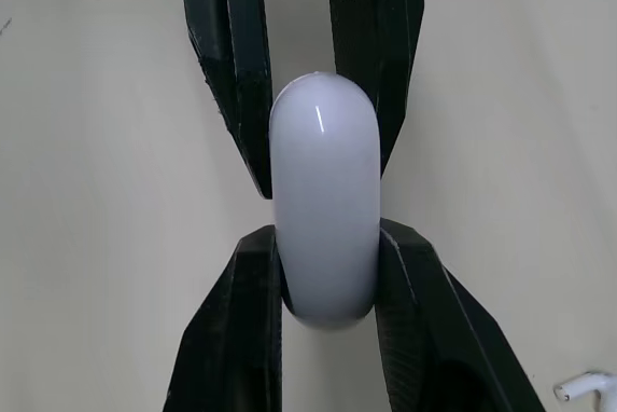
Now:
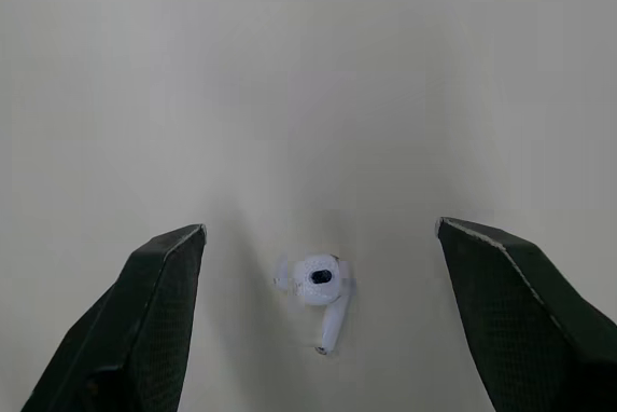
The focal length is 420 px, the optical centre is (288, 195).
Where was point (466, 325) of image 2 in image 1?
on the gripper
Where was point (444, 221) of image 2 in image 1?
on the gripper
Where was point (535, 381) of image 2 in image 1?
on the gripper
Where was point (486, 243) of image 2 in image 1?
on the gripper
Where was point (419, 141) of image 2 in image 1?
out of view
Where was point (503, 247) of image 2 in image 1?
on the gripper
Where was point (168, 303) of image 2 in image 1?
on the gripper
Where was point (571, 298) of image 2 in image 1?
on the gripper
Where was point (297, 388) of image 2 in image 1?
out of view
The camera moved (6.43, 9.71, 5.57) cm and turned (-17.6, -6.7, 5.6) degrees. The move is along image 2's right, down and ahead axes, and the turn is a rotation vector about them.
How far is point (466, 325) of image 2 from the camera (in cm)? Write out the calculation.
Match in image 1: it moves with the camera, so can't triangulate
Depth by eye ≈ 8.7 cm
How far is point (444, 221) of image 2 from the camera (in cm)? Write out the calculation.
Match in image 1: it moves with the camera, so can't triangulate
Depth by eye ≈ 10.0 cm
